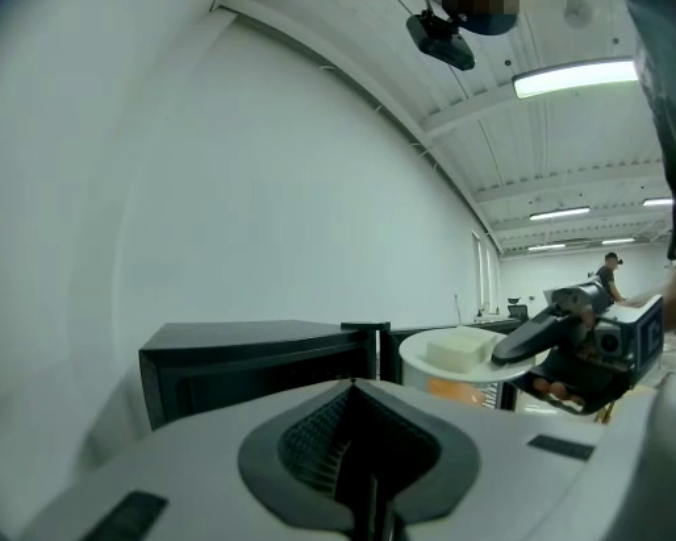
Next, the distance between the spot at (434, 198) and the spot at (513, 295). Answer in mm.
Close to 3384 millimetres.
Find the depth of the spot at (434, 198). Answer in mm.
Roughly 1978 millimetres from the viewpoint.
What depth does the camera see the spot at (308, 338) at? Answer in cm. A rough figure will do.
Close to 29 centimetres.
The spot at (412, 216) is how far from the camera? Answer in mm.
I'd estimate 1609 millimetres.
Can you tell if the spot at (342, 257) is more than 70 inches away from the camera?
No.
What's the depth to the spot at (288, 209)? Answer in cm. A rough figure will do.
I'd say 90 centimetres.
